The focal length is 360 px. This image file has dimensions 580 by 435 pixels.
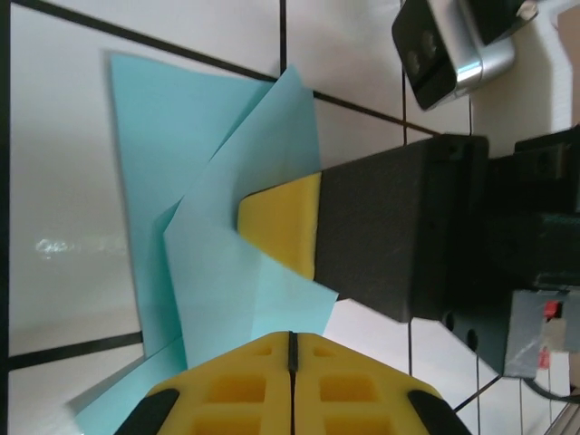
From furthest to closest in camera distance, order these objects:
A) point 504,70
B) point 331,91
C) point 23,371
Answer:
point 331,91, point 504,70, point 23,371

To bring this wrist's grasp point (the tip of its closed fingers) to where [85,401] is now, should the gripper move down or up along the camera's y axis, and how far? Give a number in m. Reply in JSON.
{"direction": "down", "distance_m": 0.021}

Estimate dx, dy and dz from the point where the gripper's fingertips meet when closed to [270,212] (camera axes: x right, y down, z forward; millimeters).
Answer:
(-8, -37, 33)

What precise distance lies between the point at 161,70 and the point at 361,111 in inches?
4.47

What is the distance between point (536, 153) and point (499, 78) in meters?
0.042

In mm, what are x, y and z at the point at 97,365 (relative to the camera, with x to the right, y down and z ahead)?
(-59, 45, 109)

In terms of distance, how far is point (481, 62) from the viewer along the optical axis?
0.121 metres

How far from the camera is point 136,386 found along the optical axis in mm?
117

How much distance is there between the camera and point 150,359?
4.73 inches

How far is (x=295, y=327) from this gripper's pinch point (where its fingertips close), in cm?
7.1

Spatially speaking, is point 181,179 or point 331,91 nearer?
point 181,179

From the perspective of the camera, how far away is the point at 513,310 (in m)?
0.093

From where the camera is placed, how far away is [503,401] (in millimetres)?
324

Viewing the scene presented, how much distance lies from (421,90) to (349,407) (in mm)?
138

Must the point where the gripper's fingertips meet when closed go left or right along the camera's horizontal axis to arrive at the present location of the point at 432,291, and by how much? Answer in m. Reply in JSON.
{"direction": "right", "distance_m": 0.047}

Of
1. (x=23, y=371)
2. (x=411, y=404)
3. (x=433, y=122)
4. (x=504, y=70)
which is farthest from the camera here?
(x=433, y=122)

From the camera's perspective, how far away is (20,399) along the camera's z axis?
97 mm

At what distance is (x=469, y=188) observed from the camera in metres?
0.116

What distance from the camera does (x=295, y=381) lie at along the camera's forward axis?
0.067 meters

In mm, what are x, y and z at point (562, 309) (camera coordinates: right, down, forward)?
(73, 24, 94)

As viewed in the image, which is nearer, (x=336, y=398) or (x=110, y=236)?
(x=336, y=398)

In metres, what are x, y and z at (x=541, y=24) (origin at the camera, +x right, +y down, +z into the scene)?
(0.081, -0.062, 0.114)

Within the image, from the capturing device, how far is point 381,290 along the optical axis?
0.114 meters

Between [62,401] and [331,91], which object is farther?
[331,91]

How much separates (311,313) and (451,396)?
6.49 inches

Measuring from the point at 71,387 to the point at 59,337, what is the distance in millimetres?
16

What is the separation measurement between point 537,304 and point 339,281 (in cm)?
5.4
